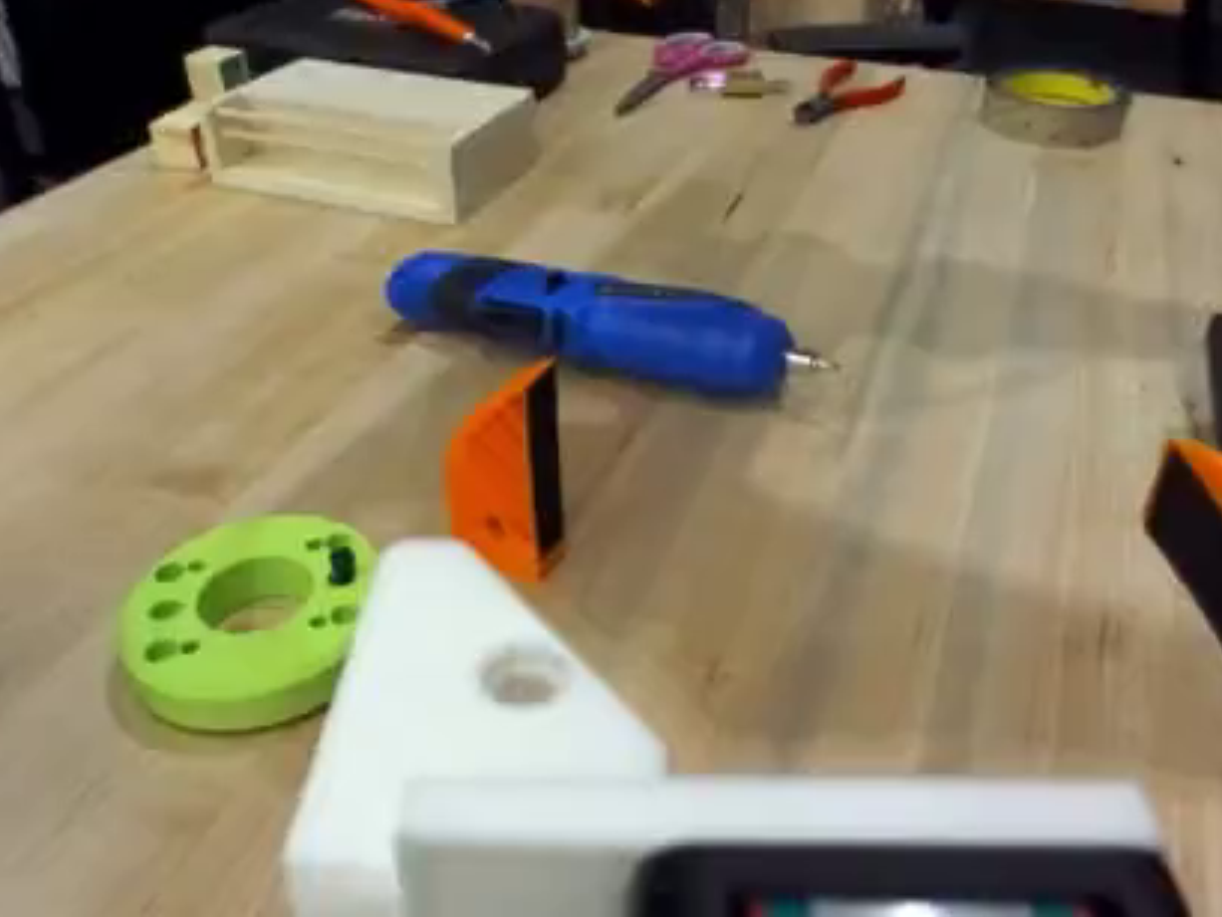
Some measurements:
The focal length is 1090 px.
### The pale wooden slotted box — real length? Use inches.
~8.2in

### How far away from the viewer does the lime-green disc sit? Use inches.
~13.4in

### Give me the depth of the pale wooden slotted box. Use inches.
~26.3in

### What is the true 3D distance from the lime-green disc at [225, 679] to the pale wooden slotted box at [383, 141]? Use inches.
~16.1in

